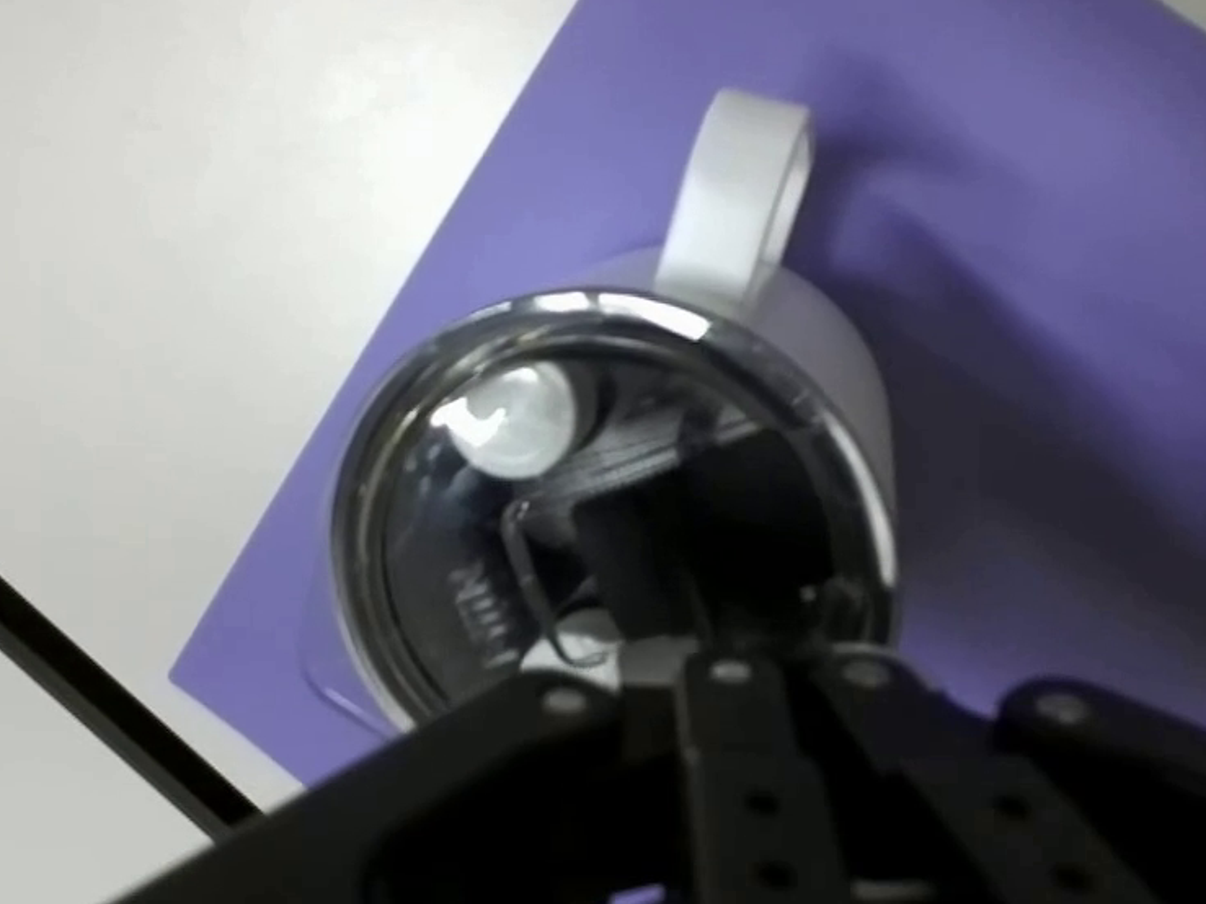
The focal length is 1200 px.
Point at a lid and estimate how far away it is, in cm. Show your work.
Location: (609, 488)
Edges: (333, 534), (855, 442)
Apparent size = √((855 - 333)² + (534 - 442)²) = 530 px
Actual size ≈ 8.0 cm
Depth = focal length · actual size / apparent size = 1200 · 8.0 / 530 = 18.1 cm
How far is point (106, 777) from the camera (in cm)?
34.8
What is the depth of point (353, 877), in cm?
9.4
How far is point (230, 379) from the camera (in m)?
0.299
